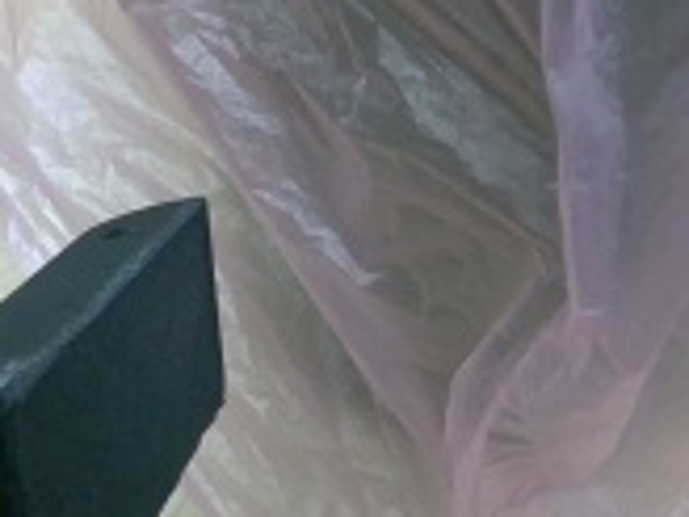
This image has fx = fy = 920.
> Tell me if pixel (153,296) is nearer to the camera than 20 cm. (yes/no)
yes
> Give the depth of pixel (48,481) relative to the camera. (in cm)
Roughly 7.4 cm.
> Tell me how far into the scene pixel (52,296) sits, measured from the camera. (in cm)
Maybe 8.3 cm.
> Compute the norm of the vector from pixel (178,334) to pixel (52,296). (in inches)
It comes to 0.6 in.
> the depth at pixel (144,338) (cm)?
I'd say 8.8 cm.
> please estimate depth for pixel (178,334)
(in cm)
9.5 cm.
